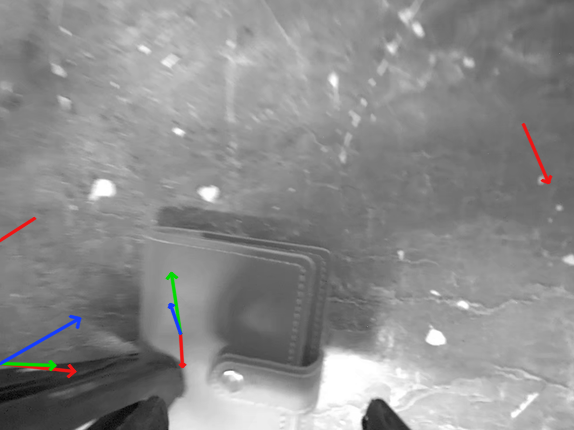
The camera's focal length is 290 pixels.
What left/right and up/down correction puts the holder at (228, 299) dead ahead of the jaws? Left 1.4 cm and up 1.6 cm
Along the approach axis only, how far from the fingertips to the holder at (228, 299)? Approx. 3.5 cm
